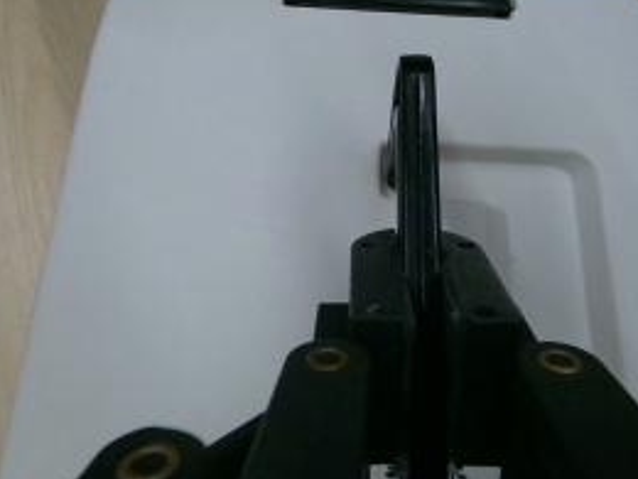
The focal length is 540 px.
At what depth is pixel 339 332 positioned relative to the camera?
83mm

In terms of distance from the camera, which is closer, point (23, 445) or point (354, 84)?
point (23, 445)

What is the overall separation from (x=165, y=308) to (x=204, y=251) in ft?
0.05

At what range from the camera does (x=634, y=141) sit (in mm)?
134

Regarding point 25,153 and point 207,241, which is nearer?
point 207,241

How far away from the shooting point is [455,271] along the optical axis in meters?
0.09

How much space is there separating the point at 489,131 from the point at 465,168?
11mm

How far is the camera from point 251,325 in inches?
4.47

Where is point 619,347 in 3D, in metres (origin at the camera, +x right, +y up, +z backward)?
(0.066, -0.024, -0.113)

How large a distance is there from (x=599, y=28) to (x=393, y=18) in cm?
6.1

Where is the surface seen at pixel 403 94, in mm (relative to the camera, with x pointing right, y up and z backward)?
(18, 31, -113)

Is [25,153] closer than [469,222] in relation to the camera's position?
No

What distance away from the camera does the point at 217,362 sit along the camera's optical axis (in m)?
0.11

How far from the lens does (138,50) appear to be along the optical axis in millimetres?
149

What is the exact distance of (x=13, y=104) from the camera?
0.793 feet

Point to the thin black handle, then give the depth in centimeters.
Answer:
(418, 148), 10.5 centimeters

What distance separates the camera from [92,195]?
0.415ft

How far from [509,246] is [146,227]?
0.285ft
